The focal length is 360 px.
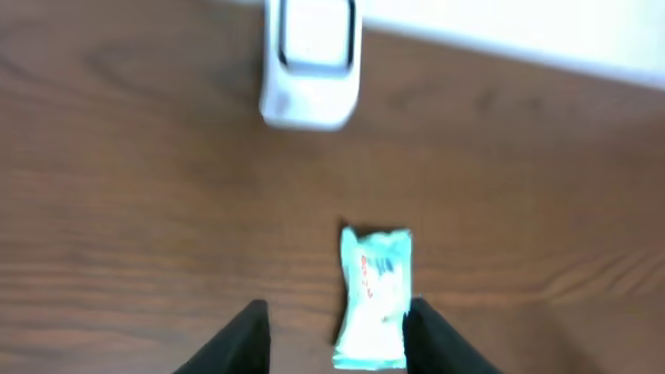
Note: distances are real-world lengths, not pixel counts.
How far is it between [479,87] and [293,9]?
0.29m

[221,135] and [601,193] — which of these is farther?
[601,193]

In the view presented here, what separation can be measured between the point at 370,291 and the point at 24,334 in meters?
0.27

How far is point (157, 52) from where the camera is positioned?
1.129ft

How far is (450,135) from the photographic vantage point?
1.456ft

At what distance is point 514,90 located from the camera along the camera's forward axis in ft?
1.66

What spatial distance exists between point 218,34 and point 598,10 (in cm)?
44.7

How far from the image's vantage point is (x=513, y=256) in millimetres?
430

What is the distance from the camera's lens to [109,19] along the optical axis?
1.103 feet

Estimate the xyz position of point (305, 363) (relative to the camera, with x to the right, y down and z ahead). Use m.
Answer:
(-0.024, 0.158, 0.320)

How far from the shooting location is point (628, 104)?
597 mm

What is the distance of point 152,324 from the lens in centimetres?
28.8

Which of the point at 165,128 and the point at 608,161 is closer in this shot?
the point at 165,128

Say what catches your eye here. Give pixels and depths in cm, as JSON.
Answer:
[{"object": "scanner", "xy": [310, 58], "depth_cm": 32.1}, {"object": "packet", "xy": [375, 296], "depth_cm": 32.7}]

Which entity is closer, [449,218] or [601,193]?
[449,218]

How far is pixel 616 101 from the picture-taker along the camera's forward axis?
58.7 centimetres

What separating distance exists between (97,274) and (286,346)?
16.7cm

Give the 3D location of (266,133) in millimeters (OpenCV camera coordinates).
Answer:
(-66, -53, 362)
